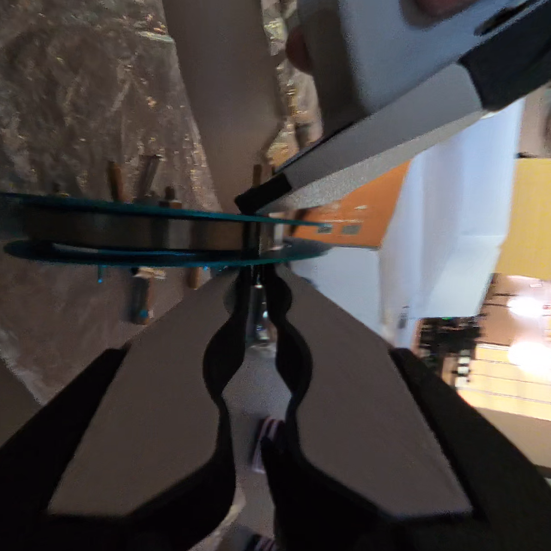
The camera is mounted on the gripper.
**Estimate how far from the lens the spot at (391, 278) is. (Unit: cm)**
59.3cm.

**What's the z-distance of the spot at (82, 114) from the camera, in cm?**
20.2cm.

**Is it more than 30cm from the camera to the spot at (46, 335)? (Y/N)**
N.

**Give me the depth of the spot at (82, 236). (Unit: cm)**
10.7cm.

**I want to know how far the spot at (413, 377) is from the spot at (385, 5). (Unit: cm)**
9.2cm.

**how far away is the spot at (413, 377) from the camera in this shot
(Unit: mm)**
86mm.

